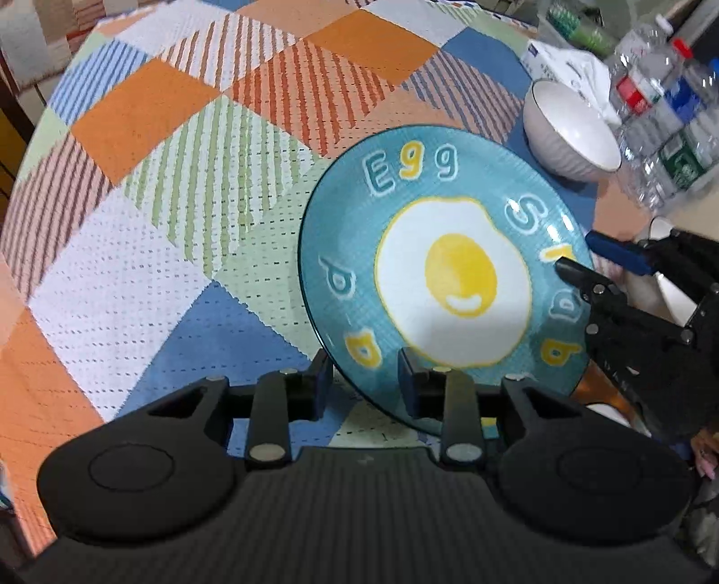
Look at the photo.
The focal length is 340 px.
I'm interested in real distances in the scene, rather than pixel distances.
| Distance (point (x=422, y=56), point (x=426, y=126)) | 0.19 m |
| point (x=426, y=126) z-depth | 0.21 m |
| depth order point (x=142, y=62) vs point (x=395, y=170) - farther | Point (x=142, y=62) |
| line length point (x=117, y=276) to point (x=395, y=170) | 0.20 m |
